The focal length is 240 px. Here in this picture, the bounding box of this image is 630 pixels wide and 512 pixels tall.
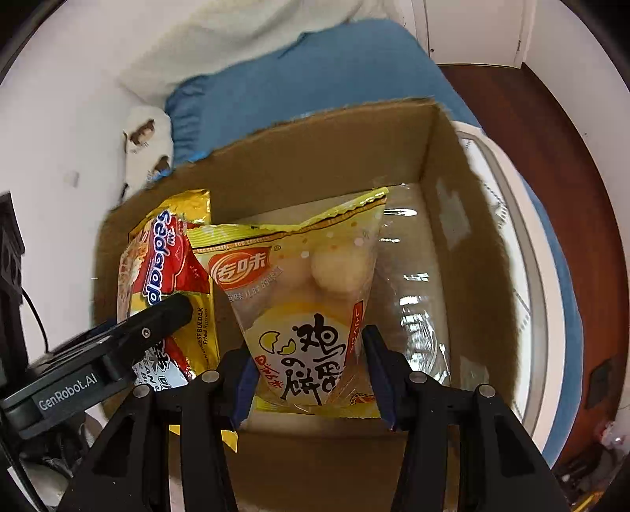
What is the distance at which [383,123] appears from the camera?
138mm

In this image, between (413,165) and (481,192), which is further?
(413,165)

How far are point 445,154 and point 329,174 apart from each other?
0.306 ft

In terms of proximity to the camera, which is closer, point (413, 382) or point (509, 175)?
point (413, 382)

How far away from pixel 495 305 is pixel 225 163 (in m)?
0.204

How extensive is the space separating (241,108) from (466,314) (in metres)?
1.015

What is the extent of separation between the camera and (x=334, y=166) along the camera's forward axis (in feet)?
0.589

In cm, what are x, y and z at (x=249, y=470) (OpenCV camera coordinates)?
(-5.2, 16.7, 14.2)

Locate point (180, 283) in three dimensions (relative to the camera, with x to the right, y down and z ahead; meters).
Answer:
(-0.085, 0.011, 0.139)

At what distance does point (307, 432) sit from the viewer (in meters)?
0.199

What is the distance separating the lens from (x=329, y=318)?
86mm

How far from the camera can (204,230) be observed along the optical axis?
0.090m

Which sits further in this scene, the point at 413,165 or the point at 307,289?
the point at 413,165

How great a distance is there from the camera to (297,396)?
0.099 metres

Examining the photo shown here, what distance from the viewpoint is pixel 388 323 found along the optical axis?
191mm

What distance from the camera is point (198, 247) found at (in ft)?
0.291

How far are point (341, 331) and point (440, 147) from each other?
151 mm

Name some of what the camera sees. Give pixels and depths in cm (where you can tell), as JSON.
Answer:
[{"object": "pale yellow egg-biscuit bag", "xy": [311, 311], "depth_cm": 8.6}, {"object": "dark wooden floor", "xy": [559, 165]}]
